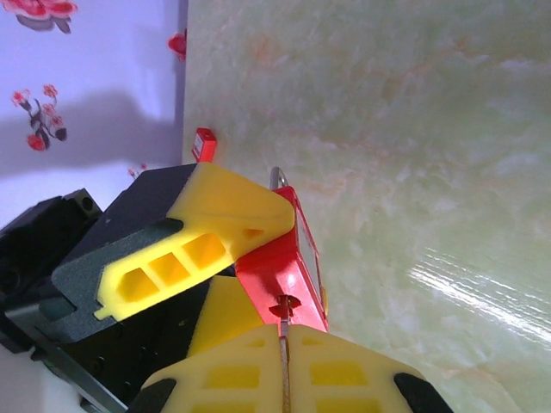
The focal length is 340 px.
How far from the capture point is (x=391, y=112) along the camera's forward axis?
0.835ft

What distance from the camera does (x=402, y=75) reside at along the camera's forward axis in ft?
0.801

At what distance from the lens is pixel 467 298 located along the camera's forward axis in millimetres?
216

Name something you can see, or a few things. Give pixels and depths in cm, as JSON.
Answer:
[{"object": "padlock", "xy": [280, 275], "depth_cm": 10.2}, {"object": "key", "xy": [282, 332], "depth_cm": 8.2}]

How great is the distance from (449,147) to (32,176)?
0.673 meters

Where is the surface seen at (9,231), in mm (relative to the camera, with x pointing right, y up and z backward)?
(-89, -8, -111)

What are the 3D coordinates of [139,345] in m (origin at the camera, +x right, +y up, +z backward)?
(-0.056, -0.056, -0.135)

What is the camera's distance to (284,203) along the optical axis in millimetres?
114

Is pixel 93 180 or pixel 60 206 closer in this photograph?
pixel 60 206

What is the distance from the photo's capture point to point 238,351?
0.242 feet

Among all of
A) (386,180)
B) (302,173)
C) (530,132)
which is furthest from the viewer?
(302,173)

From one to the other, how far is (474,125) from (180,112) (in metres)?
0.621

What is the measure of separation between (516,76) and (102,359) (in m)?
0.244

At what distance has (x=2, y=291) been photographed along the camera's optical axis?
103 millimetres

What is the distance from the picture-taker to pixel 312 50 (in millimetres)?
322

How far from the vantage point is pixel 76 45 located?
1.897 feet

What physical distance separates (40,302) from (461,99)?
0.238 meters
